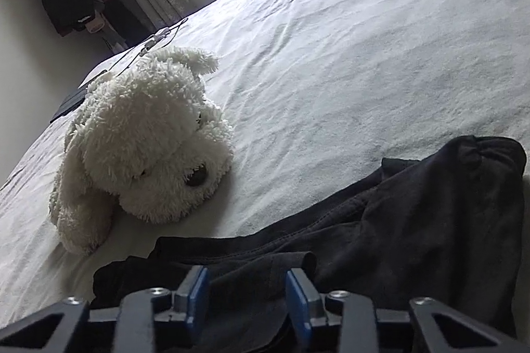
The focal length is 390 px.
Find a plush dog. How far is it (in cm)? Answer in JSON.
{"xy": [148, 155], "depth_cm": 28.8}
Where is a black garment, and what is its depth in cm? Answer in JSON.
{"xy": [423, 221], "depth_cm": 15.8}
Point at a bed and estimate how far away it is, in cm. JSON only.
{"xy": [398, 44], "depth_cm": 31.8}
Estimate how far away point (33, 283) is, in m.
0.40
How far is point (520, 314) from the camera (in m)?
0.12
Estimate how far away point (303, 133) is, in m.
0.30
